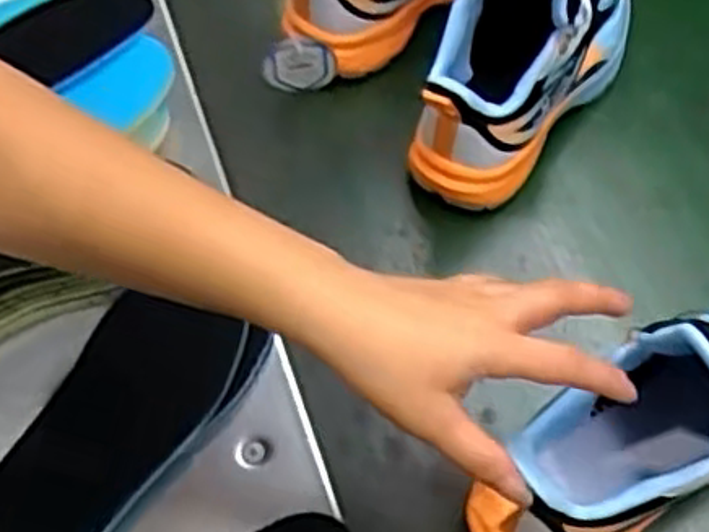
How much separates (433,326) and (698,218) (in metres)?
0.309

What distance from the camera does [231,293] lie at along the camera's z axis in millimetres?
410

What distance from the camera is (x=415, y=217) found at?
0.665 m

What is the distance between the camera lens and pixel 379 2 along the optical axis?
2.142 feet

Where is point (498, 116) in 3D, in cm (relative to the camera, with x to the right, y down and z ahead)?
(8.6, -8.8, 58.6)

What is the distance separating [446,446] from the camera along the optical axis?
414mm

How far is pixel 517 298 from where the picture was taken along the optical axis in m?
0.428

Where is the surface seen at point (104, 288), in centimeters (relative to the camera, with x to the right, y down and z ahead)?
(-13.7, 1.4, 59.4)

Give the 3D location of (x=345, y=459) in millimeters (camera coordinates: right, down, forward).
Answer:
(-3, 109, 565)

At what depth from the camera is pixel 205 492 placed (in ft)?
2.105

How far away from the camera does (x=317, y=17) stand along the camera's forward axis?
0.661 meters

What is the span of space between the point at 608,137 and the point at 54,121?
1.327ft

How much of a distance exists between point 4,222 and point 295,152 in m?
0.299

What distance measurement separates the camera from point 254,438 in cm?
56.0

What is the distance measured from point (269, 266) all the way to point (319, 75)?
30.4 centimetres

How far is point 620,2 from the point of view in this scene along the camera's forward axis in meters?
0.674

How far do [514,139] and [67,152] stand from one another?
287 millimetres

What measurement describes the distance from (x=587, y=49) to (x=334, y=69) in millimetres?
170
